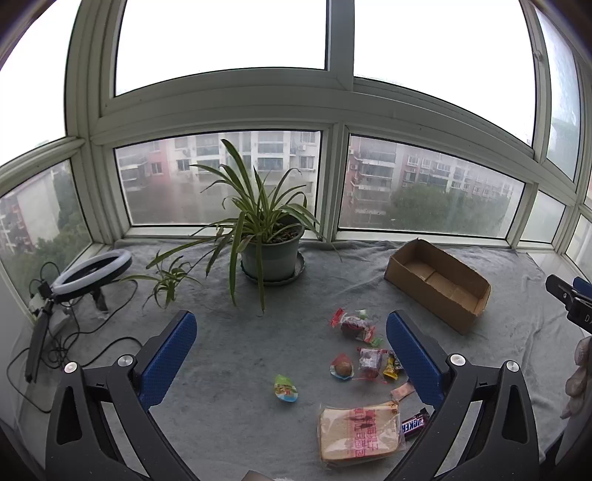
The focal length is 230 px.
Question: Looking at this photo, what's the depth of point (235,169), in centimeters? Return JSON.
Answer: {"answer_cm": 56.4}

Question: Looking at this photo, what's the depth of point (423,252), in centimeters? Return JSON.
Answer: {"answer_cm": 56.0}

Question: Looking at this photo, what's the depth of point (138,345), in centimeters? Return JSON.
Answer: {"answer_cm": 32.6}

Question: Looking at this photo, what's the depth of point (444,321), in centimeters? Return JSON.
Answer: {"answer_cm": 38.9}

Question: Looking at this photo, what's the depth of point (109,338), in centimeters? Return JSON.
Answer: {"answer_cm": 31.9}

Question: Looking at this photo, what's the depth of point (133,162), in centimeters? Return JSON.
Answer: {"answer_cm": 53.4}

